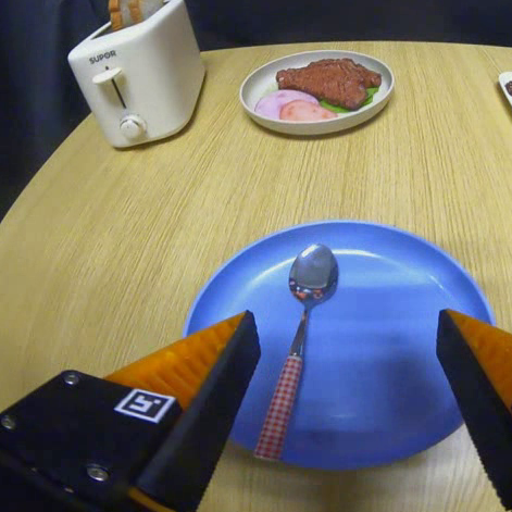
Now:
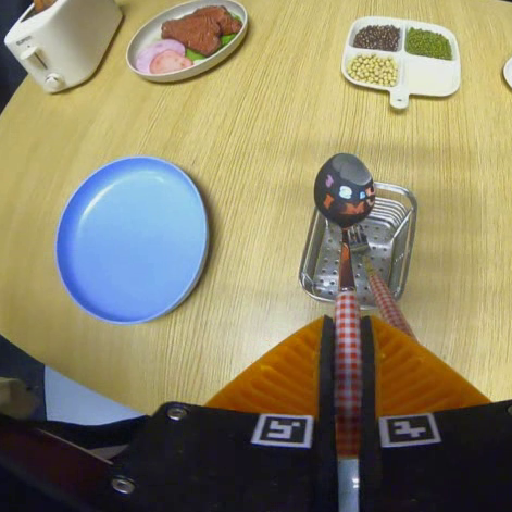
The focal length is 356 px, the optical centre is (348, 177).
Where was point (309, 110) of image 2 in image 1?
[505, 160]
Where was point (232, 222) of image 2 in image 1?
[483, 285]
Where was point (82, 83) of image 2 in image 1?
[168, 137]
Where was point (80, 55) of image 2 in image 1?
[173, 96]
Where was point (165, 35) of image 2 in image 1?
[284, 85]
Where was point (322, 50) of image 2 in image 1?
[480, 104]
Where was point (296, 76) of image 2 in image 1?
[470, 128]
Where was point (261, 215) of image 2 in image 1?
out of view
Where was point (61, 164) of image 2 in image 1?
[153, 238]
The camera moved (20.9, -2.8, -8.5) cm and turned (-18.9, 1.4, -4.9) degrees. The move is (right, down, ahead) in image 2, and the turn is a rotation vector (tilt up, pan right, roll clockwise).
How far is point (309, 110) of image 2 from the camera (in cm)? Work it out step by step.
Same point in image 1: (505, 160)
Lens distortion: too large to triangulate
Depth by eye: about 41.5 cm
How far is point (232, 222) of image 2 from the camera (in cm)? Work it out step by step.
Same point in image 1: (483, 285)
Lens distortion: too large to triangulate
Depth by eye: about 34.9 cm
